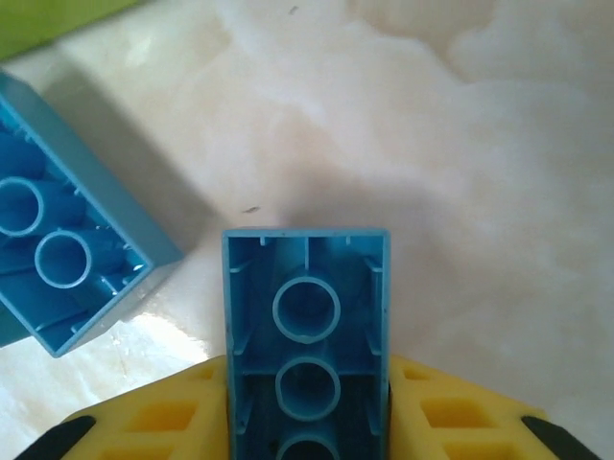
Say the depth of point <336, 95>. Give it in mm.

102

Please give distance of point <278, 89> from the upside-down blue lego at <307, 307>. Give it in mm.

59

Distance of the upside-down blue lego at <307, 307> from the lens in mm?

87

